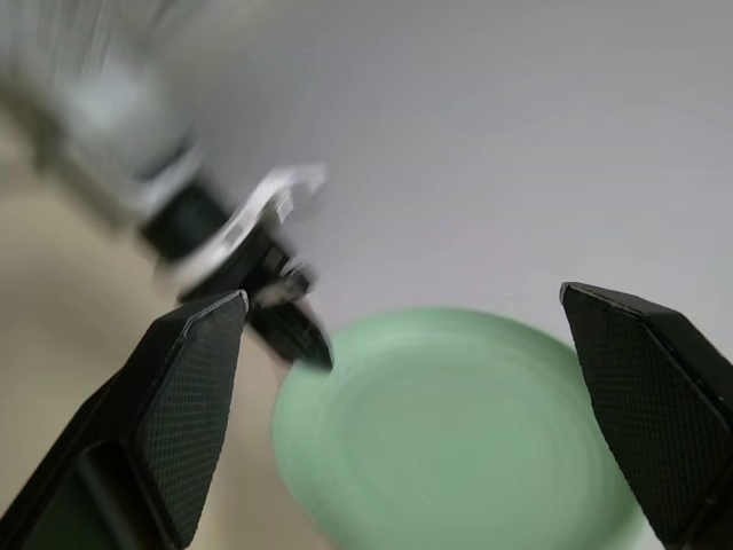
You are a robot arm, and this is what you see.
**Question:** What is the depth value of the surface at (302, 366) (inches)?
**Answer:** around 11.2 in

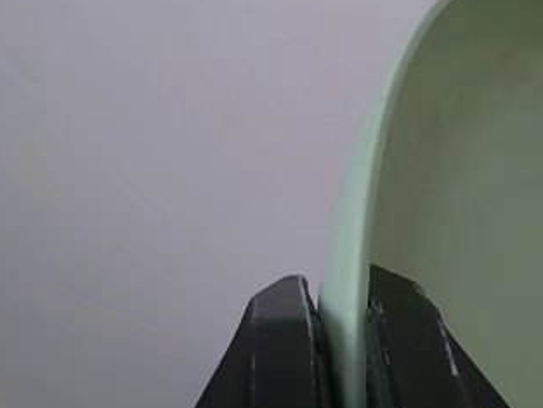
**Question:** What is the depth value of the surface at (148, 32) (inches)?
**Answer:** around 30.6 in

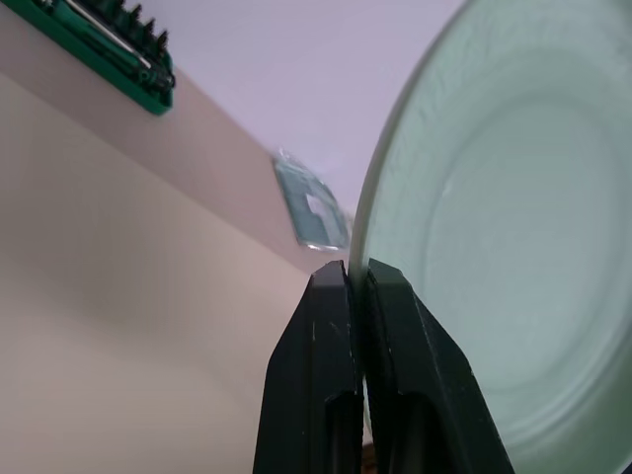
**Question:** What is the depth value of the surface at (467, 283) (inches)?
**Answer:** around 5.1 in

